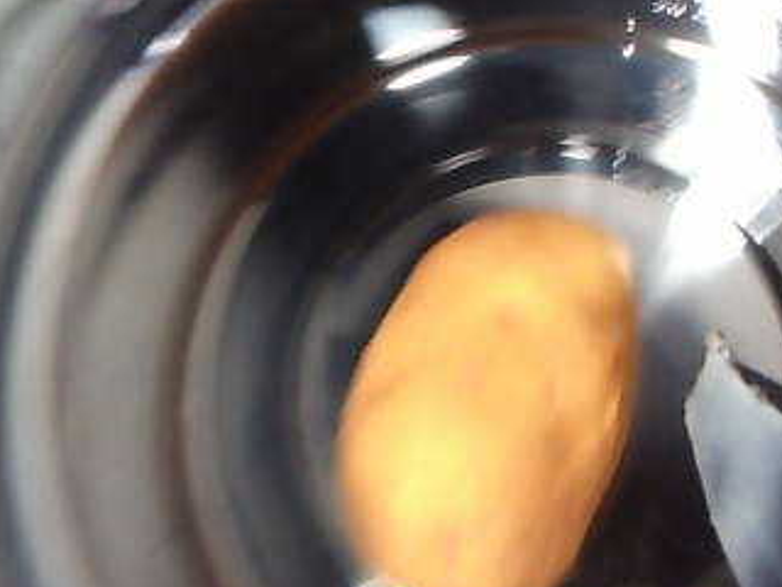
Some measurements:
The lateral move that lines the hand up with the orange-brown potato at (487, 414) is 1.4 in right.
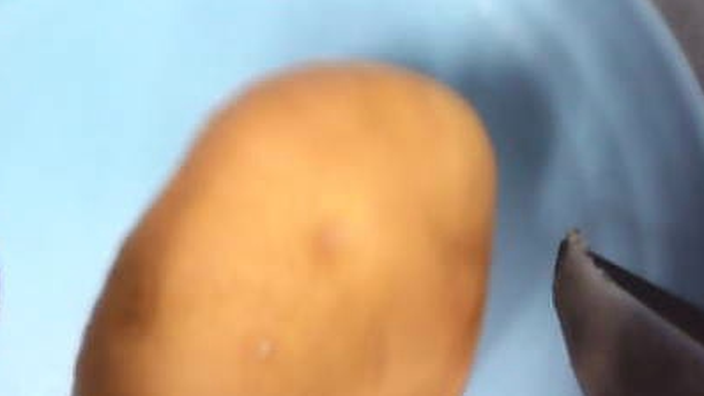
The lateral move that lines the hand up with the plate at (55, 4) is 2.0 in left.
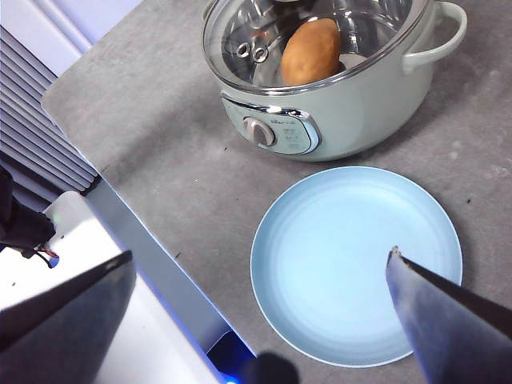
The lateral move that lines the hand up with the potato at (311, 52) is 2.1 in right.
